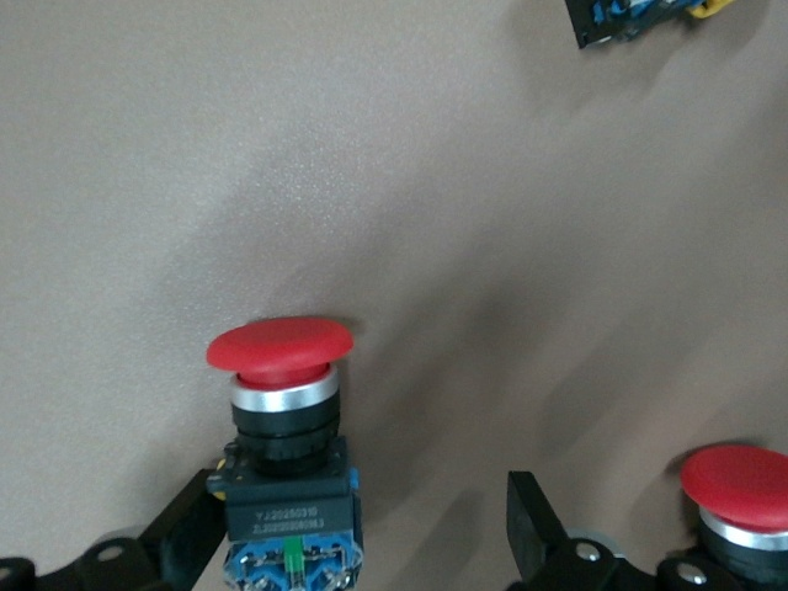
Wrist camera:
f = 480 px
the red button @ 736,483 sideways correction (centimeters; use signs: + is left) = -11.9
